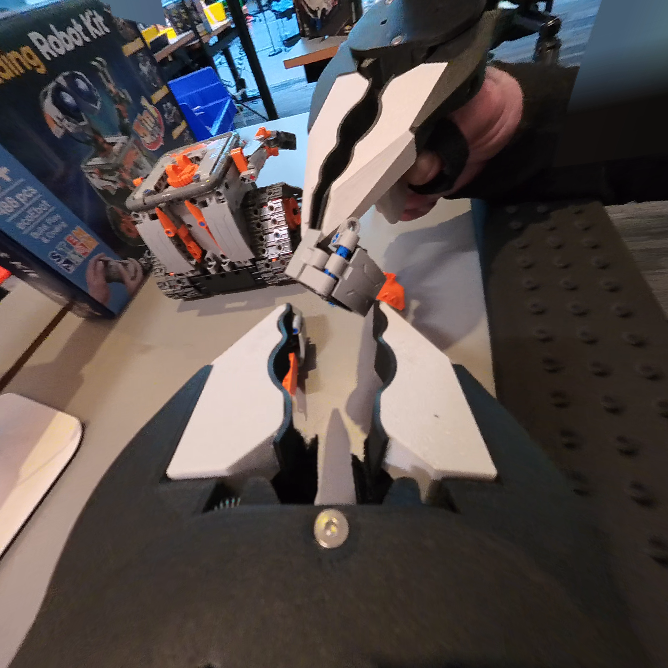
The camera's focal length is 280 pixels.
Operator: The spot at pixel <333, 450> is how far from the spot at pixel <87, 17>, in cm? A rough figure will do. Don't use digits.
Robot: Fifty centimetres.
Operator: How far does the camera sit from the spot at pixel <333, 450>, in cm? A rough figure will do. Don't use digits.
Robot: Nineteen centimetres.
Operator: Where along the depth axis is the spot at pixel <46, 458>, counting from the camera, in cm? A rough figure will do. Don't use digits.
Robot: Twenty-four centimetres.
Operator: I want to know how far the spot at pixel <87, 17> is from the camera. Answer in cm. A rough figure will do. Don't use digits.
Robot: Thirty centimetres.
Operator: Work out how far the spot at pixel <319, 230> is from the camera's viewpoint. Answer in cm. A rough figure will do. Don't use digits.
Robot: Twelve centimetres.
